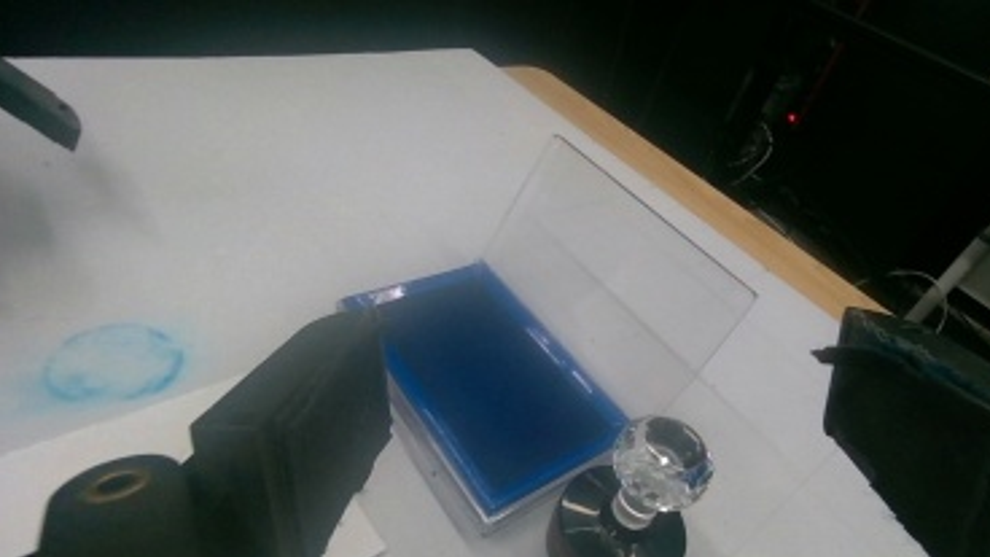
What's the minimum gripper opening that fits around the faceted crystal knob at pixel column 663, row 461? Answer in m. Format: JSON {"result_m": 0.031}
Distance of the faceted crystal knob at pixel column 663, row 461 from the lens? Answer in m. Format: JSON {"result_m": 0.192}
